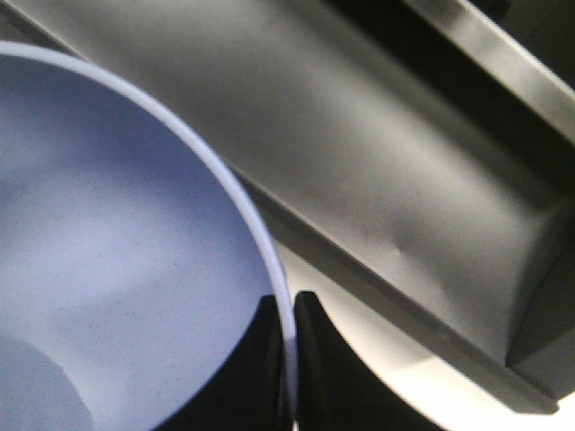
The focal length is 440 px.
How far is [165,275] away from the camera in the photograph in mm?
161

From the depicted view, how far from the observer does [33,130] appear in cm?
14.4

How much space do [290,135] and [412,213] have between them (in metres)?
0.09

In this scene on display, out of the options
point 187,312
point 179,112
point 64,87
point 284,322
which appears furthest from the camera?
point 179,112

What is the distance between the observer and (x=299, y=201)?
0.25 meters

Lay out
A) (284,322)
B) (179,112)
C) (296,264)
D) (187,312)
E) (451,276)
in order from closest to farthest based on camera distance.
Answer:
(284,322) → (187,312) → (179,112) → (451,276) → (296,264)

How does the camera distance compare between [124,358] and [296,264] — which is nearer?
[124,358]

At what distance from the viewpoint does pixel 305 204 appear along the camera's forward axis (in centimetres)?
25.3

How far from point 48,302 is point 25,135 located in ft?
0.22

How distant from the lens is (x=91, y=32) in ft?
0.75

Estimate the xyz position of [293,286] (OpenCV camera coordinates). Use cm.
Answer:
(0.2, 6.5, 35.5)

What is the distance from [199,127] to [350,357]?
0.610ft

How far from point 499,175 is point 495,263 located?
0.05m

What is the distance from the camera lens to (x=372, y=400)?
0.224 feet

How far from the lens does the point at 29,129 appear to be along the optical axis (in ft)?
0.47

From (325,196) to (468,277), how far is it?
100 mm

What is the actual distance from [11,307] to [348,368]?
0.490 ft

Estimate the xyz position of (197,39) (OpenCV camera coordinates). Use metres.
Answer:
(-0.051, -0.091, 0.243)

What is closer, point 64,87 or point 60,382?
point 64,87

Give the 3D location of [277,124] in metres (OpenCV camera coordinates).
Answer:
(-0.008, -0.047, 0.253)

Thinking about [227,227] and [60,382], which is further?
[60,382]

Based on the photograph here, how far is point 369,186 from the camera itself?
26.0 centimetres

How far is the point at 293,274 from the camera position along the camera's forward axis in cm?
34.9
